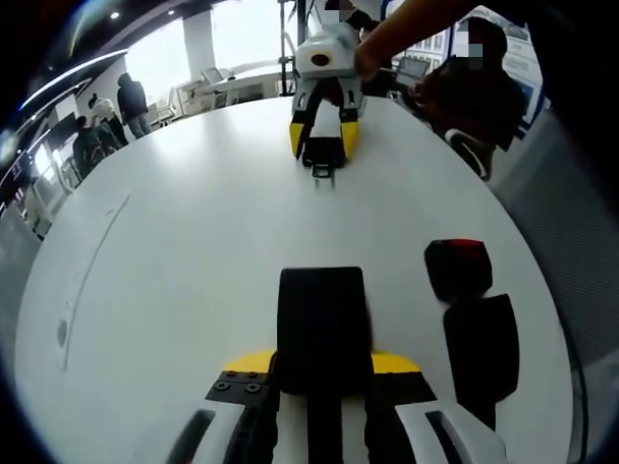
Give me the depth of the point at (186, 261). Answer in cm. It's roughly 16.3 cm from the lens.
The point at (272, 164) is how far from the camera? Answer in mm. Somewhere near 254 mm.
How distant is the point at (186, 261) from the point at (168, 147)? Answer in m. Best guess: 0.340 m.
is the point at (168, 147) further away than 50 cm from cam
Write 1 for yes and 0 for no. 0
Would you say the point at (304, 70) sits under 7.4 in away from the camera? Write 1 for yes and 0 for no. 0
